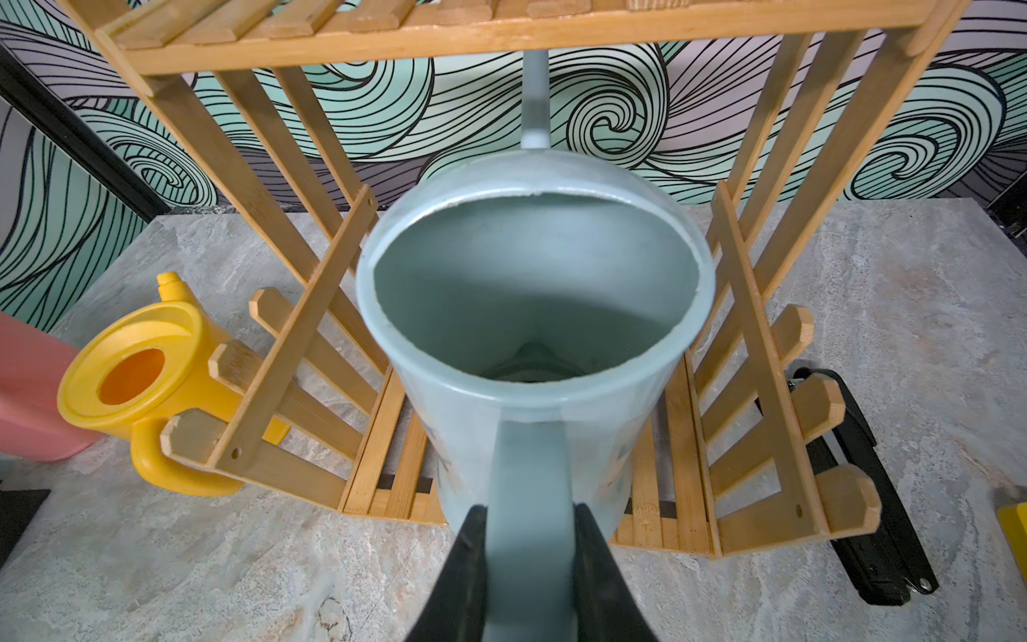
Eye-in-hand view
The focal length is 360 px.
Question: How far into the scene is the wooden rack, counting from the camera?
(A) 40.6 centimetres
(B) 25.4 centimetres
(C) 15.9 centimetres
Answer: (B)

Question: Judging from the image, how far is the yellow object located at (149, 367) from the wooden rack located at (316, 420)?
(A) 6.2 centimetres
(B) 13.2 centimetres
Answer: (B)

